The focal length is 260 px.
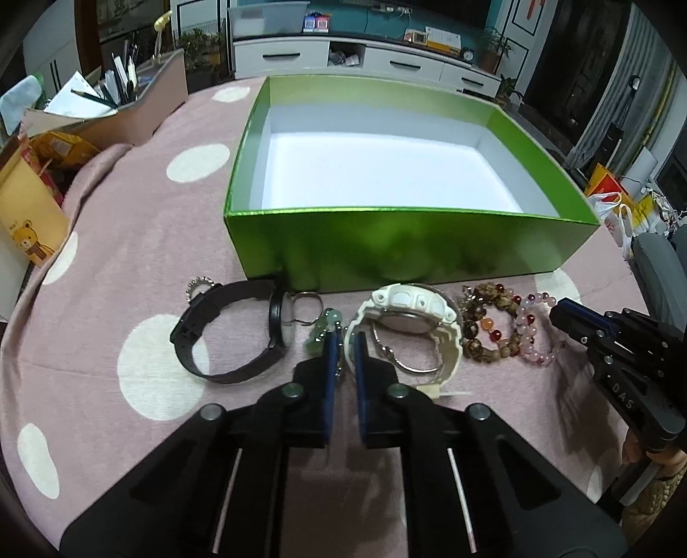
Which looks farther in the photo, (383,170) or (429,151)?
(429,151)

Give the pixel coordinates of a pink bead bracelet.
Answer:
(537, 335)

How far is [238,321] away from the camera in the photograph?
5.85 inches

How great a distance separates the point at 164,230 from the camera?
0.18 metres

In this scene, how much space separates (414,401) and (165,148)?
1.145ft

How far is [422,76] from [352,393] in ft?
6.72

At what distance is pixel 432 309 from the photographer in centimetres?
12.3

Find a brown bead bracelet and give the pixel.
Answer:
(484,321)

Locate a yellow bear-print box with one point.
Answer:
(26, 215)

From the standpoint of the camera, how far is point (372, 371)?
0.09 m

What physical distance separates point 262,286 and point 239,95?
364mm

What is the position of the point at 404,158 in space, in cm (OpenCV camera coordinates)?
(6.5, -12.1, 25.8)

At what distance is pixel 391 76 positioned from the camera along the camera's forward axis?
1436 mm

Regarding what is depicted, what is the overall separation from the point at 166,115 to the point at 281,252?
37.0 cm

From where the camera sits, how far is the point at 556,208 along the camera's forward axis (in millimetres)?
187

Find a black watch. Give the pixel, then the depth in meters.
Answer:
[223,326], 0.145 meters

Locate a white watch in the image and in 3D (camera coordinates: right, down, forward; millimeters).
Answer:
[408,309], at (31, 18, 123)

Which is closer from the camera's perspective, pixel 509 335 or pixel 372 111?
pixel 509 335

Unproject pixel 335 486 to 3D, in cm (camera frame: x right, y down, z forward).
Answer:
(-0.4, 11.2, 10.4)

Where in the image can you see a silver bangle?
(412, 367)

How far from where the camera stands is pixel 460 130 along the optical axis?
0.897 ft

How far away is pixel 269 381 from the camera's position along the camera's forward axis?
0.13 m

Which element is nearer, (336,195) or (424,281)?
(424,281)
